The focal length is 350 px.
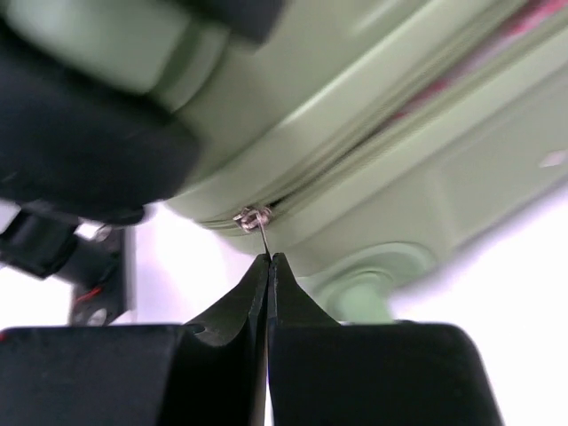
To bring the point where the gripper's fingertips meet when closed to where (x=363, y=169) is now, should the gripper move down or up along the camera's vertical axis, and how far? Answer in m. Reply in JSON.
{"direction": "up", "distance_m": 0.037}

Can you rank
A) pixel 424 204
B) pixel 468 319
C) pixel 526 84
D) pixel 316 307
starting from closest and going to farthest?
pixel 316 307 → pixel 526 84 → pixel 424 204 → pixel 468 319

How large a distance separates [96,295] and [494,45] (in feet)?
1.632

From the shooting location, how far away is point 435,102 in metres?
0.133

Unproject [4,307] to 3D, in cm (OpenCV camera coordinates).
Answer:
(-49.3, 16.1, 60.9)

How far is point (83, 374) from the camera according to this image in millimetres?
31

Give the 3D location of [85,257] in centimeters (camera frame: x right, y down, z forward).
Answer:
(-26.0, 5.5, 45.3)

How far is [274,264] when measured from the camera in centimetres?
12.8

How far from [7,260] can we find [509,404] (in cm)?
47.2

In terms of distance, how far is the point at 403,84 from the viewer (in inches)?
4.77

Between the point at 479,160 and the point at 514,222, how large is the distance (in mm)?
90

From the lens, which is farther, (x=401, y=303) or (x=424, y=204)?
(x=401, y=303)

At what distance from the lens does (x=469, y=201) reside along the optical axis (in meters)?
0.184

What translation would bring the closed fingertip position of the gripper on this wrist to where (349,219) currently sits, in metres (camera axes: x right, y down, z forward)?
(0.035, -0.017, 0.014)

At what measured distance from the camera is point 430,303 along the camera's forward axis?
227 mm

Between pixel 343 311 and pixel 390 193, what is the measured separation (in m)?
0.080

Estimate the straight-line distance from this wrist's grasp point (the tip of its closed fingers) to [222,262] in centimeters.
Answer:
22.3

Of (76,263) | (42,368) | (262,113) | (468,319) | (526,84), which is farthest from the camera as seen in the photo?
(76,263)

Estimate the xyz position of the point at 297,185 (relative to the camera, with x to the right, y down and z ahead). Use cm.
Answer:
(0.5, -1.2, 13.7)

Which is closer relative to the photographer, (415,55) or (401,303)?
(415,55)

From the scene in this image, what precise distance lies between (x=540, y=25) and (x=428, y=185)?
72mm

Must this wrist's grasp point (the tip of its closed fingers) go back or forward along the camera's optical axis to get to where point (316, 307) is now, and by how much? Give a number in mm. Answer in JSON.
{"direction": "back", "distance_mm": 61}

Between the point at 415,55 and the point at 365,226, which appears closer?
the point at 415,55

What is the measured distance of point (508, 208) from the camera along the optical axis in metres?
0.204

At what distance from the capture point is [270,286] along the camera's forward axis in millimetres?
104

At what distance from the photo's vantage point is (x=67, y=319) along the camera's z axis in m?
0.476

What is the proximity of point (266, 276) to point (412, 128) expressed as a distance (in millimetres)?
80
